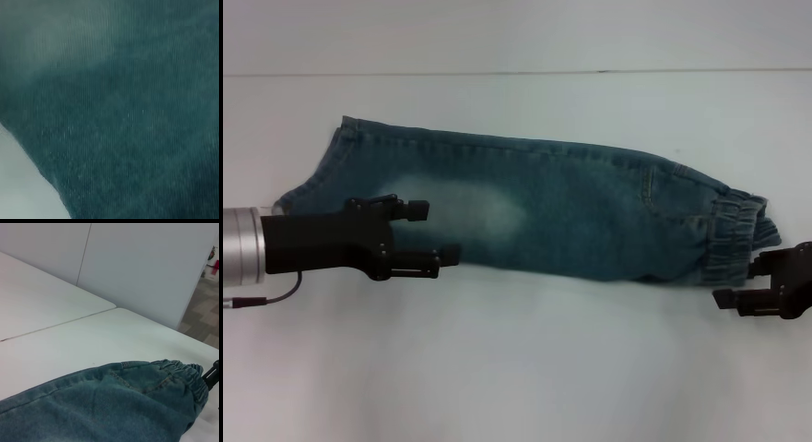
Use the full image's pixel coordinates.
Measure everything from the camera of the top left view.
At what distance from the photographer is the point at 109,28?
14.10 inches

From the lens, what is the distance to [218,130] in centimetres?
26.5

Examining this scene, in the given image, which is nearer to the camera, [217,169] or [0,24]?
[217,169]

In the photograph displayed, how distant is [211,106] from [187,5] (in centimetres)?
9.4

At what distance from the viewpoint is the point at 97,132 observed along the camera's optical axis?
0.973ft

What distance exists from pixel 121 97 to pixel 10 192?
2.81 inches

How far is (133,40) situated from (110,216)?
0.384ft

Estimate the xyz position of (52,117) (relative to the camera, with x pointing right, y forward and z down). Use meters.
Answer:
(-0.028, 0.315, 0.004)

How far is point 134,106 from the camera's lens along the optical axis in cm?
30.2

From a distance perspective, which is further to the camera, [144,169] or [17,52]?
[17,52]

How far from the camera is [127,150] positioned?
11.09 inches

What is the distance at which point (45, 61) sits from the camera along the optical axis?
1.138 ft

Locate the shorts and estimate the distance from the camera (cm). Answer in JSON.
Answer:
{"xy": [184, 102], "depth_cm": 29.3}

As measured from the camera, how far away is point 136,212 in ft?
0.830

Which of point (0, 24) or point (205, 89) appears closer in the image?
point (205, 89)

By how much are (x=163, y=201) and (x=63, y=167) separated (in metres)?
0.062

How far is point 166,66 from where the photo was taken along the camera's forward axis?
32.0 centimetres

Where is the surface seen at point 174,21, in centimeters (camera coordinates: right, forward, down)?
(3.5, 34.9, -4.8)
